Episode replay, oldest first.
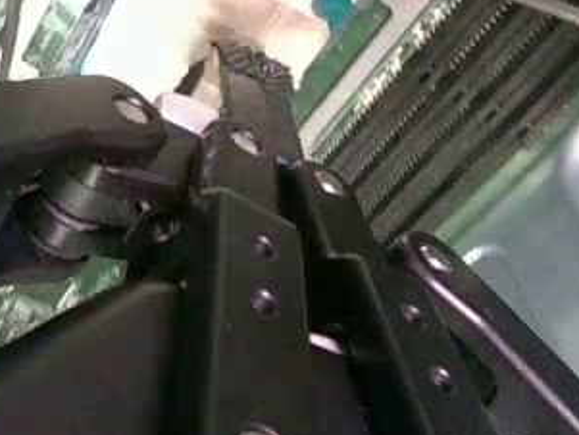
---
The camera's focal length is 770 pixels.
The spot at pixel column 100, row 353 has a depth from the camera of 2.9 inches.
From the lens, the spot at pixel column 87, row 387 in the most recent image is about 2.7 inches away.
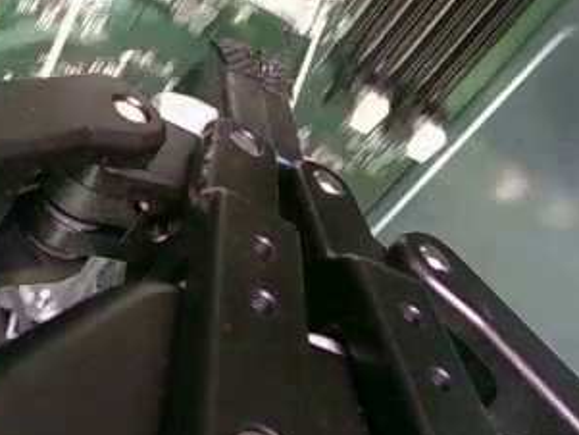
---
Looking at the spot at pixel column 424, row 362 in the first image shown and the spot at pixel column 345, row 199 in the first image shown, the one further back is the spot at pixel column 345, row 199 in the first image shown.
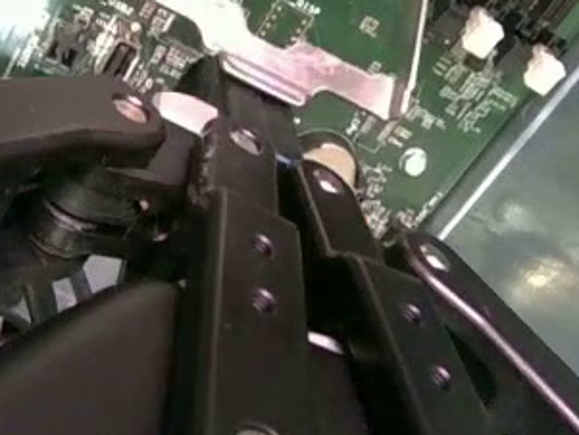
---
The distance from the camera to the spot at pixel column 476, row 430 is 3.4 inches.
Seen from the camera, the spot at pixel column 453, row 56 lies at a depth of 8.0 inches.
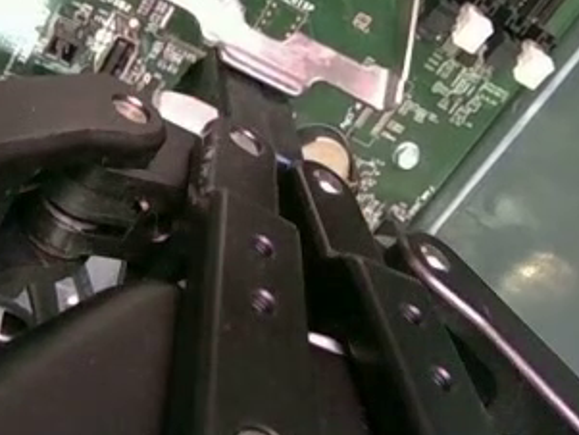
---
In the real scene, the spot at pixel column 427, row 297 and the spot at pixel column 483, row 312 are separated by 0.6 inches, point to point.
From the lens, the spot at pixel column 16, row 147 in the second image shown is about 3.5 inches away.
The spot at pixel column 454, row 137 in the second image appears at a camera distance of 9.4 inches.
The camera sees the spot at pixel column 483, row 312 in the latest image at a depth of 4.6 inches.
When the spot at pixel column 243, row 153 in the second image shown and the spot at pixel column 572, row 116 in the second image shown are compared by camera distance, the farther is the spot at pixel column 572, row 116 in the second image shown.
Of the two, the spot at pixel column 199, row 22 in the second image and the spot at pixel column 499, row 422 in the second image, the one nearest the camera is the spot at pixel column 499, row 422 in the second image.
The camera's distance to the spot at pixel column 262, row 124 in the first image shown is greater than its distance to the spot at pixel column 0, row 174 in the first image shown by 2.0 inches.
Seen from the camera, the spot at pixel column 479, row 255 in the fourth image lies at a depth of 8.4 inches.
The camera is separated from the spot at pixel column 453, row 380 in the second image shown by 3.6 inches.
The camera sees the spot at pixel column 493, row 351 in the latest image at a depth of 4.4 inches.
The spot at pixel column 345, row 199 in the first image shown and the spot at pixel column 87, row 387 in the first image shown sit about 2.7 inches from each other.
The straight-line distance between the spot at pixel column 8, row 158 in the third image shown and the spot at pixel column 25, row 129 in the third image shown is 0.2 inches.
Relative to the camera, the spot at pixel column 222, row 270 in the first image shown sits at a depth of 3.3 inches.
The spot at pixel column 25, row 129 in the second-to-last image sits 3.6 inches from the camera.
